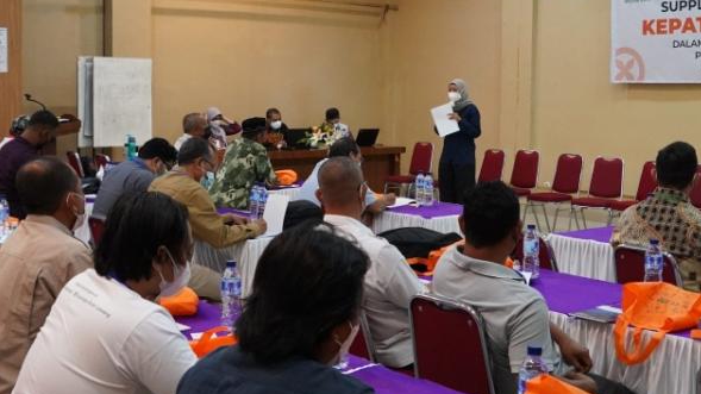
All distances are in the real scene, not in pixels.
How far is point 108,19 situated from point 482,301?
8313 mm

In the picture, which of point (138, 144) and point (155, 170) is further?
point (138, 144)

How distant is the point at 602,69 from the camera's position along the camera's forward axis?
33.4 feet

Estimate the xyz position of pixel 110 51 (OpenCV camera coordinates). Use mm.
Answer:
(-2643, -1605, 10241)

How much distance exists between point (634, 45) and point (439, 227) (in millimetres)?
4664

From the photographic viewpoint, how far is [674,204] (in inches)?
161

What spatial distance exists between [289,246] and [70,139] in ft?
29.1

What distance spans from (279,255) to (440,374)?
4.68 ft

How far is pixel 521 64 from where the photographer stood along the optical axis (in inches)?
427

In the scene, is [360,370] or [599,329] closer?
[360,370]

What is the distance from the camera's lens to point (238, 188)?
21.4 ft

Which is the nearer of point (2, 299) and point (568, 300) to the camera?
point (2, 299)

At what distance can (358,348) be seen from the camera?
3315 millimetres

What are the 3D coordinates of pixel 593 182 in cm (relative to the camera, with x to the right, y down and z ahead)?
(231, -14, 870)

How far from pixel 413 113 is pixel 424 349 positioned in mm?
9686

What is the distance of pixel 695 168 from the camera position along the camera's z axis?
4.05 meters

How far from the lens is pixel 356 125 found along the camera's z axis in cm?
1263

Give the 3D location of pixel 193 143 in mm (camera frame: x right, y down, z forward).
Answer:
(-887, -306, 5276)

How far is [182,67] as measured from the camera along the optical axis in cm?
1090

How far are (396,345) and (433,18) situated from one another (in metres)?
9.33

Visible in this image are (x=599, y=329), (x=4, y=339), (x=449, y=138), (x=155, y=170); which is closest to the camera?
(x=4, y=339)

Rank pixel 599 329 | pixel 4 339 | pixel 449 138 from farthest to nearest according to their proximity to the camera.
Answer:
pixel 449 138, pixel 599 329, pixel 4 339

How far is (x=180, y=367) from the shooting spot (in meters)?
1.98
